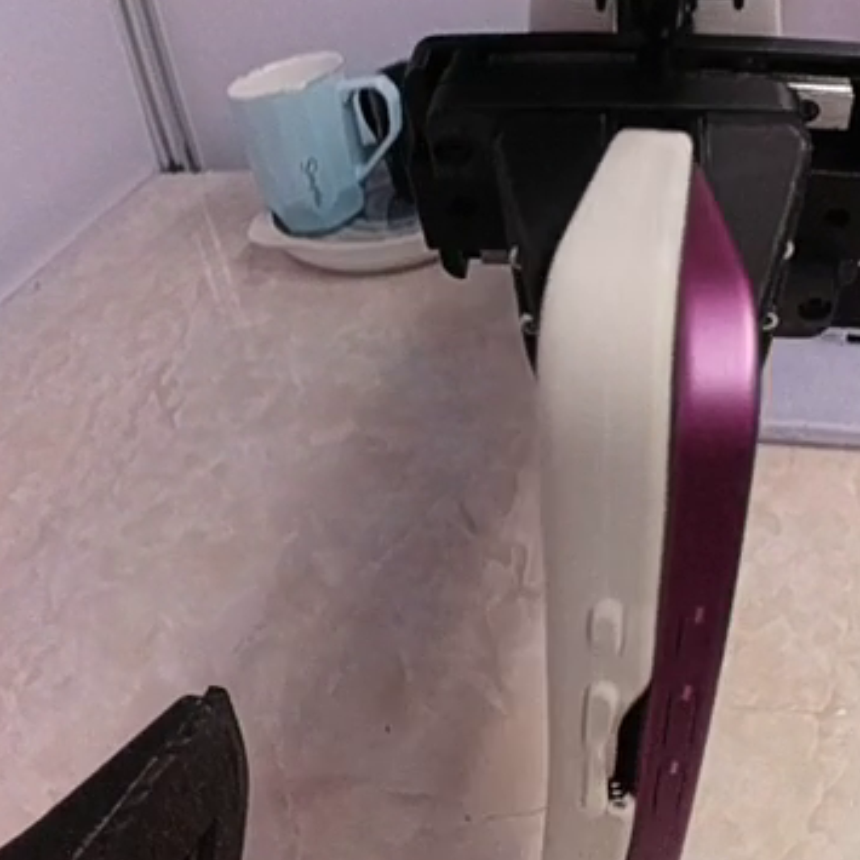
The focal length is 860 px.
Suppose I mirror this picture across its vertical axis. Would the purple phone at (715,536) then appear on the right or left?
left

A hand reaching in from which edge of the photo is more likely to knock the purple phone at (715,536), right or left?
right

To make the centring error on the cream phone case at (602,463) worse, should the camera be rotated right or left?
left

